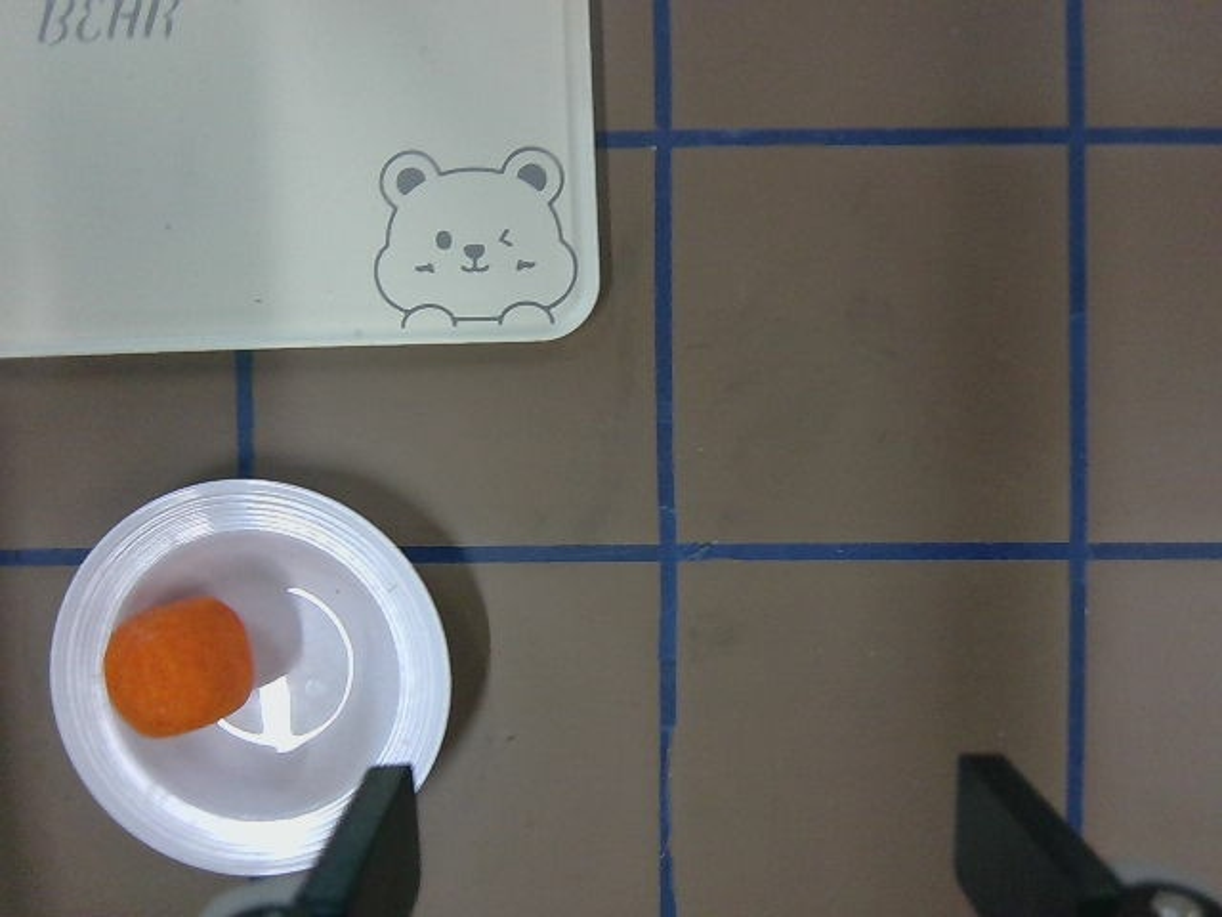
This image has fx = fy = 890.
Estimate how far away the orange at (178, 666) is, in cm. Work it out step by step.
True size ≈ 6.6 cm
Edges: (164, 606), (194, 729)
Size in the image = √((194 - 164)² + (729 - 606)²) = 127 px
Distance = focal length · true size / size in the image = 890 · 6.6 / 127 = 46.3 cm
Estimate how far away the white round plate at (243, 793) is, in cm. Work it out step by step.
True size ≈ 22.2 cm
Edges: (87, 786), (404, 557)
Size in the image = √((404 - 87)² + (786 - 557)²) = 391 px
Distance = focal length · true size / size in the image = 890 · 22.2 / 391 = 50.5 cm
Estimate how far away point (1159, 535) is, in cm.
51.6
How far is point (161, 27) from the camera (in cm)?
50.6
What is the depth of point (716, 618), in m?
0.520
